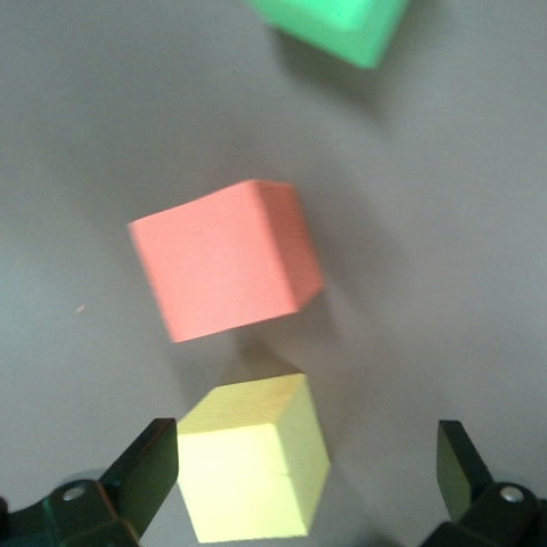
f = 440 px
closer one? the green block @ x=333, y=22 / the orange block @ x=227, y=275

The green block

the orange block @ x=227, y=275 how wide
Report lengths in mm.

Approximately 82mm

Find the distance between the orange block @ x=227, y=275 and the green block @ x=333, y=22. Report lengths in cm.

Approximately 11cm

